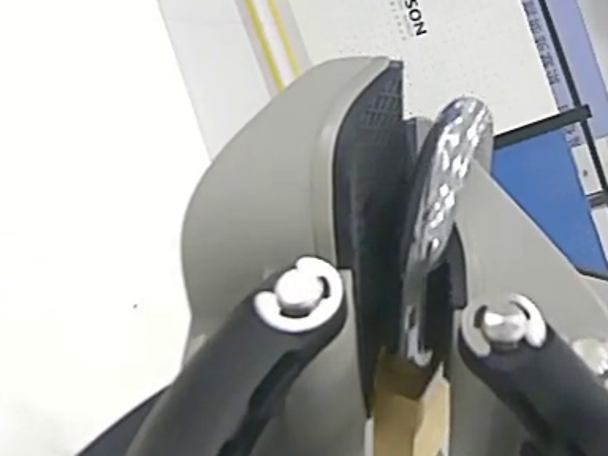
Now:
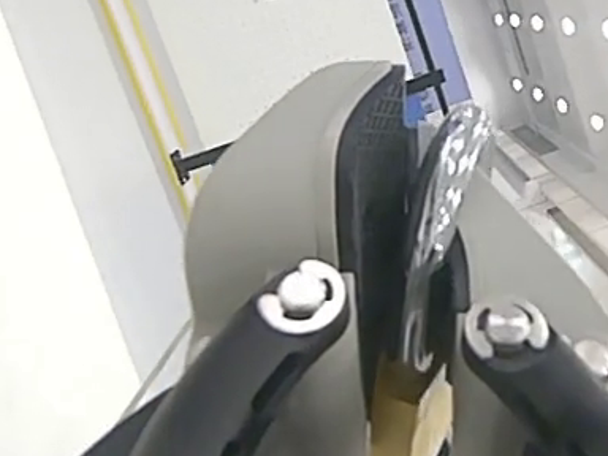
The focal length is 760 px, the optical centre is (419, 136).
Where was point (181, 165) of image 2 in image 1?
hidden
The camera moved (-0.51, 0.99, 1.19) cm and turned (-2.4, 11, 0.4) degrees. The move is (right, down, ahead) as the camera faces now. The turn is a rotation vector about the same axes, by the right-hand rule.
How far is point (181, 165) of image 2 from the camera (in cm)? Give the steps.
Match in image 1: hidden, so can't triangulate
Depth by eye ≈ 304.0 cm
